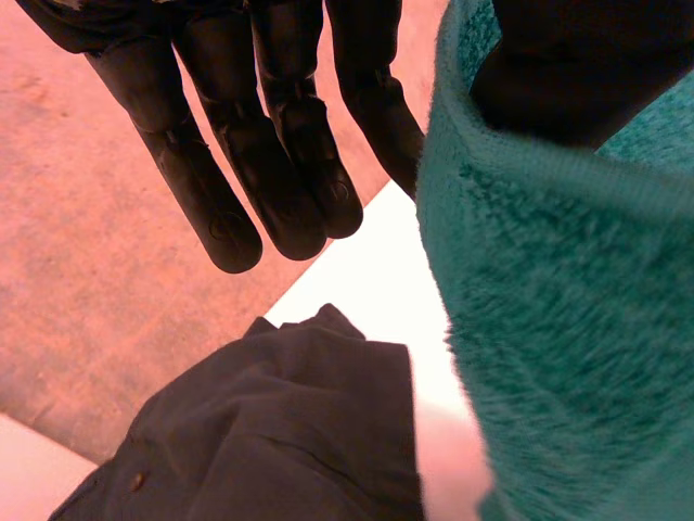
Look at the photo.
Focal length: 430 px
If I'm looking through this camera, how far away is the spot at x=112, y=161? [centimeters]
About 54.8 centimeters from the camera.
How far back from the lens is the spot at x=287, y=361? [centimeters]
35.9 centimeters or so.
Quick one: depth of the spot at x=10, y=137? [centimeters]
Roughly 49.6 centimeters from the viewpoint.
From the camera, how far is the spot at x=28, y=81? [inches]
Its depth is about 19.5 inches.
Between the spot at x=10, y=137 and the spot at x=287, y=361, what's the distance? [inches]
Approximately 17.3 inches.
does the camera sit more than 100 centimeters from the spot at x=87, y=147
no
